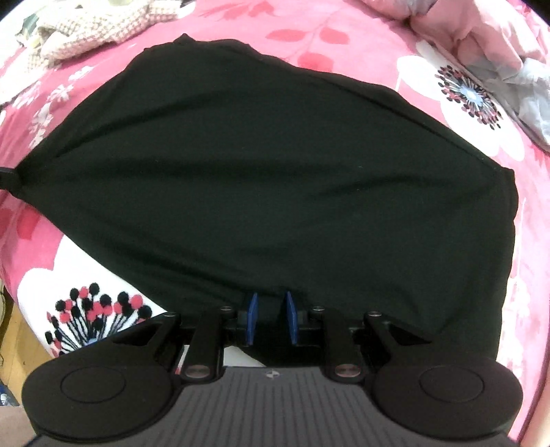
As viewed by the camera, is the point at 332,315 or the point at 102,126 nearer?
the point at 332,315

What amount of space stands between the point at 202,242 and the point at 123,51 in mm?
327

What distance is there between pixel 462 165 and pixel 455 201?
1.97 inches

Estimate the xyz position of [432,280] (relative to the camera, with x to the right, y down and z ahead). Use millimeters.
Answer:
(118, 33, 162)

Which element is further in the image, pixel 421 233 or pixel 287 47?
pixel 287 47

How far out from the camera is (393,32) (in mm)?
283

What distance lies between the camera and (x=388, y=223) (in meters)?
0.175

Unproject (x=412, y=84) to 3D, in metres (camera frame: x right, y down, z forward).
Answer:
(0.168, -0.182, 0.237)

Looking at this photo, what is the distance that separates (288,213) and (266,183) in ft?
0.089

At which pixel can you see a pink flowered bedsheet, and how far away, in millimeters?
(344, 28), 275 millimeters

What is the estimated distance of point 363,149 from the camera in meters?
0.194

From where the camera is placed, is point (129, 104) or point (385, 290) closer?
point (385, 290)

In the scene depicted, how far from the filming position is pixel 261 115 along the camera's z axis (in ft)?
0.657

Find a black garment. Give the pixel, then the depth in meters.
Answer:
[261, 178], 0.179 meters

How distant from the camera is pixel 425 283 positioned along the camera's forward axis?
161mm

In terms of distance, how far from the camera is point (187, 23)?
274mm

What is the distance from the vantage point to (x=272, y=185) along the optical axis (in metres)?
0.178

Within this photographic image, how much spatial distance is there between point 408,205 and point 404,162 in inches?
1.60

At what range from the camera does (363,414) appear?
0.134ft
